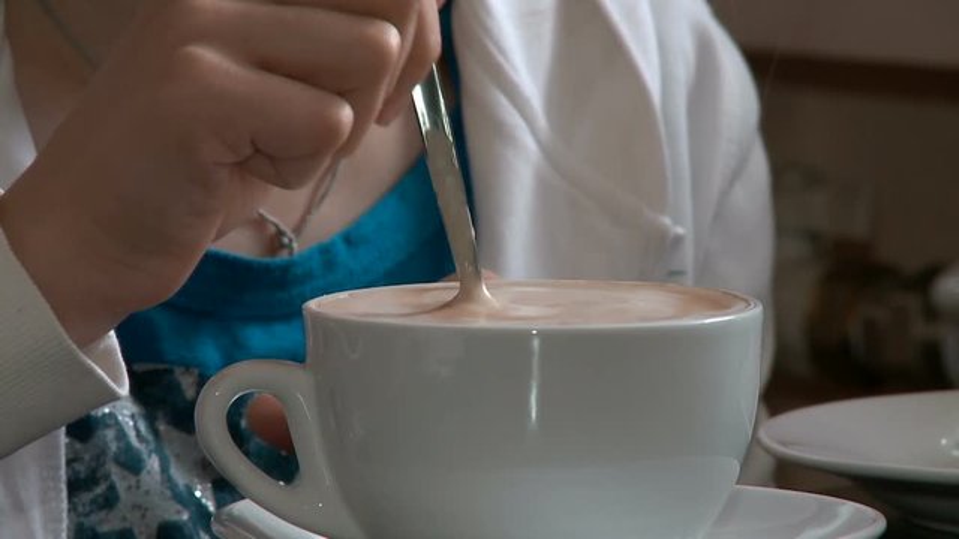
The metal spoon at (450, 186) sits 51.2 centimetres from the camera.
